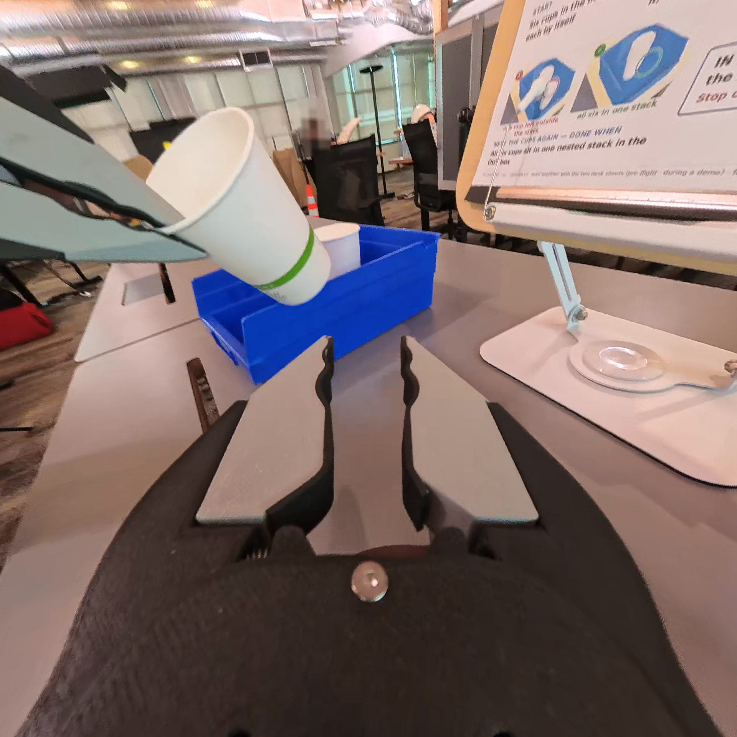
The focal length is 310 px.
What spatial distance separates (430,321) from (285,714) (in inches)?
16.65

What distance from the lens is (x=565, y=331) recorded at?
35.8cm

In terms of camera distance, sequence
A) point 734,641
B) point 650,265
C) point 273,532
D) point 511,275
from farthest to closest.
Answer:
point 650,265 > point 511,275 > point 734,641 > point 273,532

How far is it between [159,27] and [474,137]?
7050 mm

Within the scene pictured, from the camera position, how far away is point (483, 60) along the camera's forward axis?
0.625 metres

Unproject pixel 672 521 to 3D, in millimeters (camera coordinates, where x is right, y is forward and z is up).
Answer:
(187, 190, -94)

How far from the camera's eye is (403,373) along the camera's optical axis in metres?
0.129

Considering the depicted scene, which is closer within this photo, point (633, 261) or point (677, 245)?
point (677, 245)

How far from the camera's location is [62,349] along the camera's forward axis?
2685mm

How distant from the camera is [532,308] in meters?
0.417

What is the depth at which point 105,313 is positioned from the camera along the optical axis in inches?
28.23

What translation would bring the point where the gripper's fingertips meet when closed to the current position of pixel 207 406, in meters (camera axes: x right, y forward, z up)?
(-0.189, 0.211, -0.059)

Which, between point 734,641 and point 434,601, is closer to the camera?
point 434,601

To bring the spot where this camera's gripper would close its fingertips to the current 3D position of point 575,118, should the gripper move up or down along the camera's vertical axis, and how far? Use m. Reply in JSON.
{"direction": "up", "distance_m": 0.159}

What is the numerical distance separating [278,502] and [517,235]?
282 millimetres

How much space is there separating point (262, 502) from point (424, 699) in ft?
0.137

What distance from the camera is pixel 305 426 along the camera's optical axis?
0.084 meters

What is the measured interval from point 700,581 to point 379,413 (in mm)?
230

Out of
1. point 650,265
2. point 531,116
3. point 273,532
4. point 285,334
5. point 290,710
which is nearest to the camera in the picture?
point 290,710

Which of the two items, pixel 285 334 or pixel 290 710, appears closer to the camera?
pixel 290 710

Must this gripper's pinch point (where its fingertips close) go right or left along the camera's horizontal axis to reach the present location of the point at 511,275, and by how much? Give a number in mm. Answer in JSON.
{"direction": "right", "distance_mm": 239}

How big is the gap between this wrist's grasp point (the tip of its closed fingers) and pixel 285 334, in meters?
0.200

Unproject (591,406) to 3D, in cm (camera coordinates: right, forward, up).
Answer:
(19.1, 26.5, -3.3)

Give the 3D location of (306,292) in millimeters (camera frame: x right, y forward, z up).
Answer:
(-53, 263, 64)

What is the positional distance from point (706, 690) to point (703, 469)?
129mm

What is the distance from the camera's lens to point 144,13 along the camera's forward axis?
4.267 m

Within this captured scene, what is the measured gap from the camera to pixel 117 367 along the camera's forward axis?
0.481 m
